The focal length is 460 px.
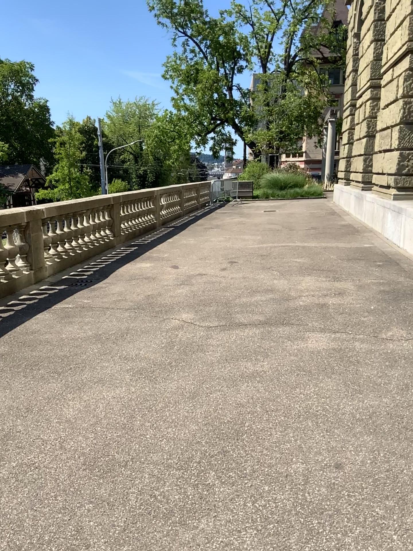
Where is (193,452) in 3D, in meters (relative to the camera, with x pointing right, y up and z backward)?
(-0.06, -0.97, -2.44)

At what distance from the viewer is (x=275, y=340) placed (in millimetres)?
4000

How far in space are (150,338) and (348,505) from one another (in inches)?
95.9

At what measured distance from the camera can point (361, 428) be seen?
2648 mm

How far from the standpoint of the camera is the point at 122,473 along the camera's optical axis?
2295 mm

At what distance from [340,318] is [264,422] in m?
2.08

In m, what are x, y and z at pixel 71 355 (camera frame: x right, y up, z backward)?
(-1.14, -0.72, -3.86)

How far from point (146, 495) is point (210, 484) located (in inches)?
12.1

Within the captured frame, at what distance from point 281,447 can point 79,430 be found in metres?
1.18

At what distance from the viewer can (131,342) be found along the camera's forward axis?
4066 millimetres

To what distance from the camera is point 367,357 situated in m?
3.63

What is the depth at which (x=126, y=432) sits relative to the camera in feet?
8.73

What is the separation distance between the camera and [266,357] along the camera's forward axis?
363 centimetres

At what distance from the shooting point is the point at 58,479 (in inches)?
88.9

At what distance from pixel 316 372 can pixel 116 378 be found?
1469 millimetres

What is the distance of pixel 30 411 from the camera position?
2.97 m

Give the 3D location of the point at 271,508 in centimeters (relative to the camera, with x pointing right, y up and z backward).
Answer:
(29, -106, -203)
